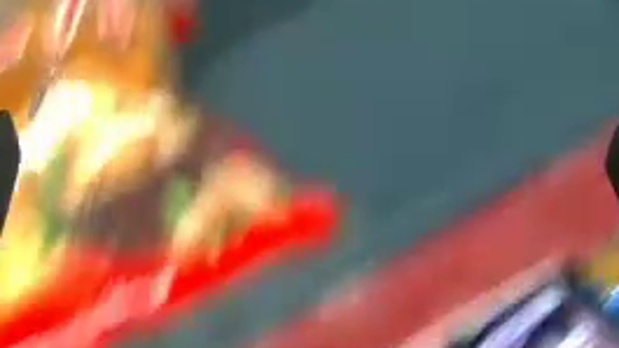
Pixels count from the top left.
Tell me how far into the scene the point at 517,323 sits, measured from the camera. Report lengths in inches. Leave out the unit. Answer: 26.3
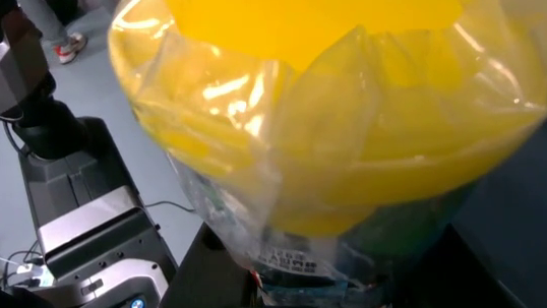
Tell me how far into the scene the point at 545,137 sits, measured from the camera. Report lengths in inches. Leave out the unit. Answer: 10.6
